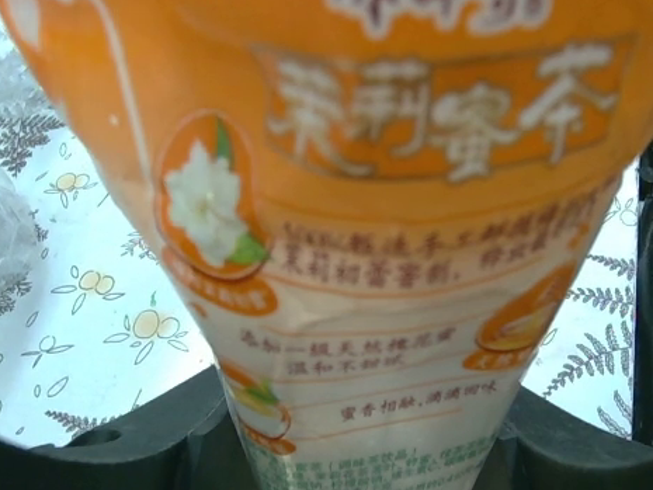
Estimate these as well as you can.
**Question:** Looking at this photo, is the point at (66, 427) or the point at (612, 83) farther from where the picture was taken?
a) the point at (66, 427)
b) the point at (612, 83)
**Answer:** a)

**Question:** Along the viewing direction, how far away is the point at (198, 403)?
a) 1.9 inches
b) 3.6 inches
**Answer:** b)

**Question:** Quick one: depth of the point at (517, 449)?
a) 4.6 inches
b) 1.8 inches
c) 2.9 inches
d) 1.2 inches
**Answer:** c)

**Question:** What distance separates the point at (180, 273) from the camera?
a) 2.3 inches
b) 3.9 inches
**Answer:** a)

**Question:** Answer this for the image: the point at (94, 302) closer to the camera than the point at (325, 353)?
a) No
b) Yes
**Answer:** a)

